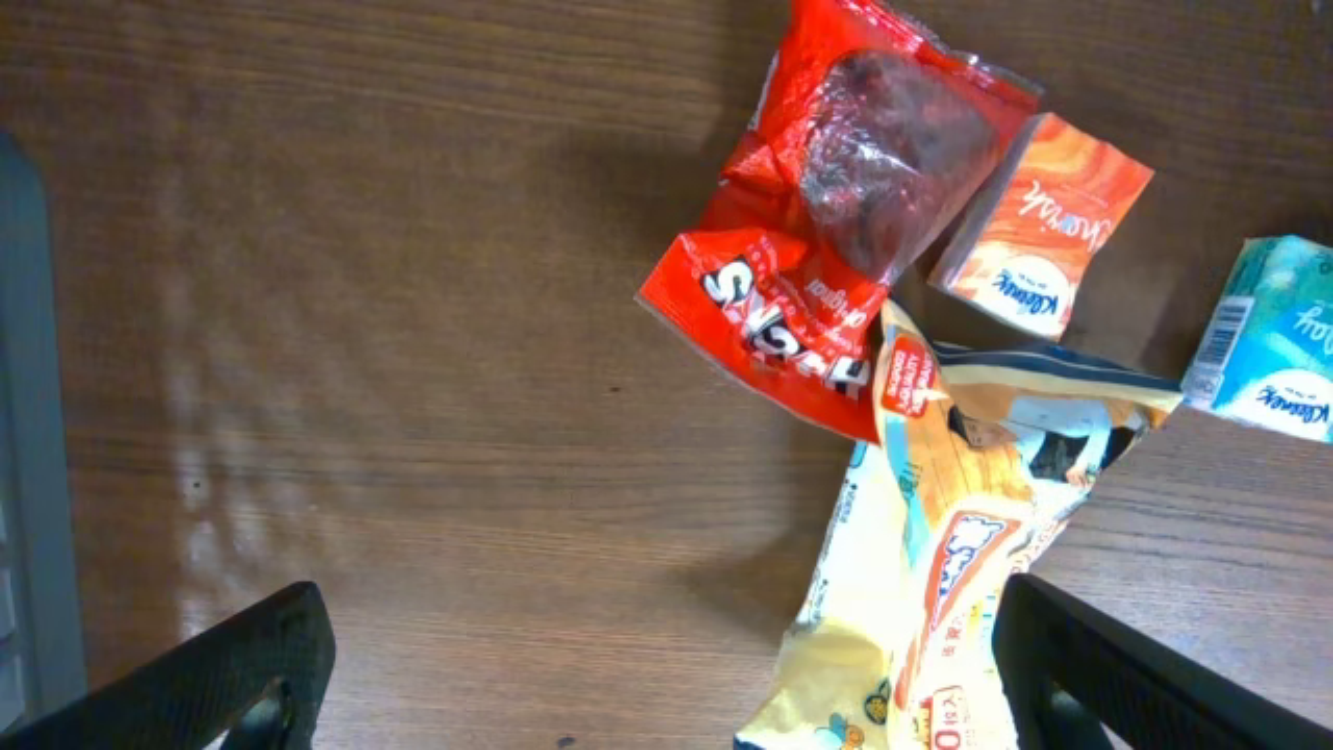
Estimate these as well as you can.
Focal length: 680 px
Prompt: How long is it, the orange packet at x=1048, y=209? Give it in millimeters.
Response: My estimate is 73 millimeters.

